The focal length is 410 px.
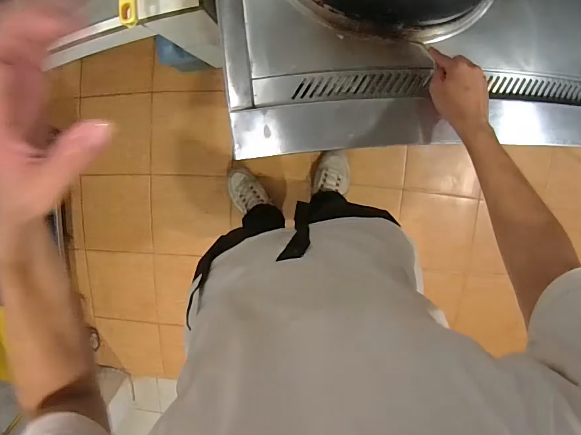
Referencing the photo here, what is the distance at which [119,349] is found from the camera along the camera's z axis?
5.276 feet

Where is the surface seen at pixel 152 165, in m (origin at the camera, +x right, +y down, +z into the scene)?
(-0.500, -0.199, 1.434)

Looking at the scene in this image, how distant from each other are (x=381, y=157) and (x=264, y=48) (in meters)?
0.876

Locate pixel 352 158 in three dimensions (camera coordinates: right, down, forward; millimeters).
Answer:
(210, -205, 1379)

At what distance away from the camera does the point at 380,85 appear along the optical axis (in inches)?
24.62

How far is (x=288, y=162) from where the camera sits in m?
1.434

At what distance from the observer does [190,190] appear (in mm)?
1432

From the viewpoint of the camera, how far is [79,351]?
32.0 cm

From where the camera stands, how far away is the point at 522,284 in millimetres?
405

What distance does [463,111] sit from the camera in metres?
0.488

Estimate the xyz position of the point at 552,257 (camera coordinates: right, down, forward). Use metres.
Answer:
(0.286, 0.034, 0.379)

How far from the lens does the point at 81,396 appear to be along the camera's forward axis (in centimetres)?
32.5

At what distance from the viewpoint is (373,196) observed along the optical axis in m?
1.397
